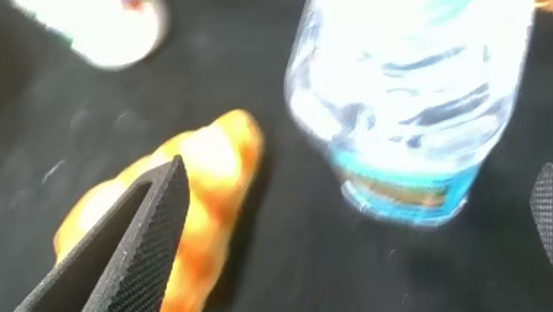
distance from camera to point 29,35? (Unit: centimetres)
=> Around 33.1 cm
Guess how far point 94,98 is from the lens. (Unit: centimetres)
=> Around 30.3 cm
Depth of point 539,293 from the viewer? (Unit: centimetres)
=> Around 19.9 cm
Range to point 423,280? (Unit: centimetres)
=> Around 21.6 cm
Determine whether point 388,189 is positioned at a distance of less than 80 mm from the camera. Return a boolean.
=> False
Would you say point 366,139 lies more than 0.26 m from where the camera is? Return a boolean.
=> False
